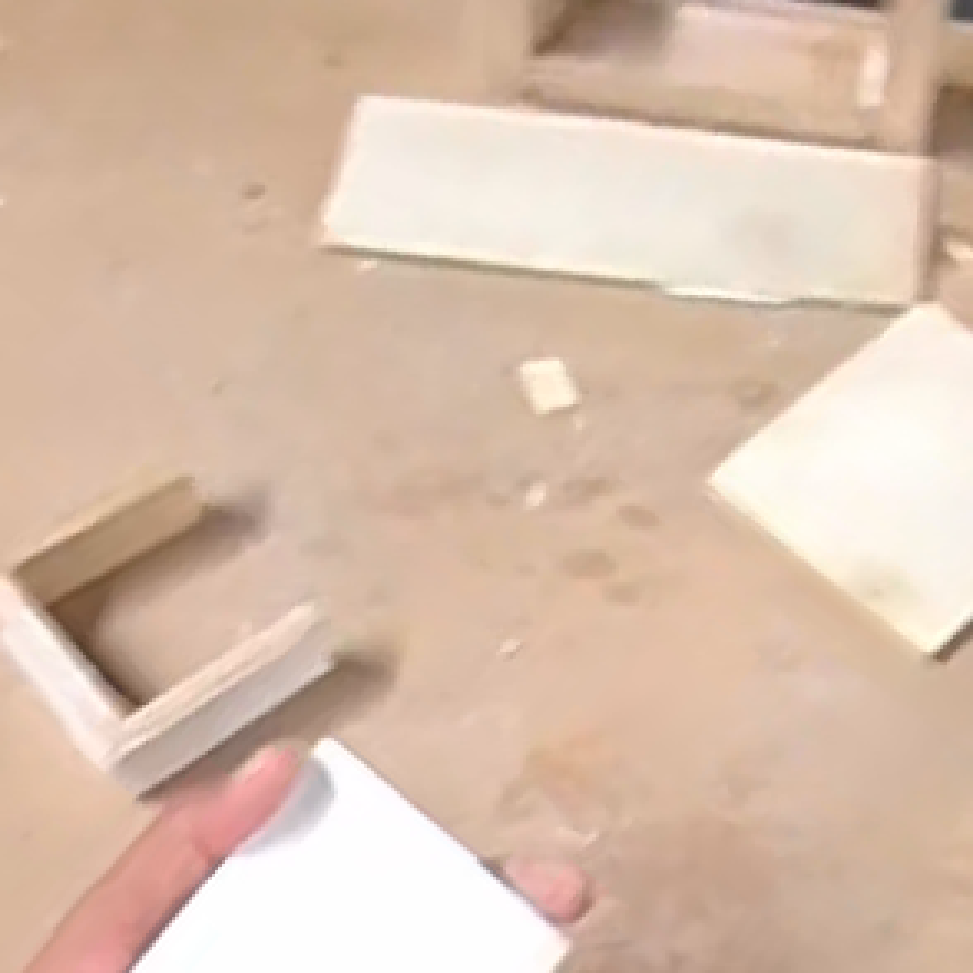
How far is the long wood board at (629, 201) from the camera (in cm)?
64.5
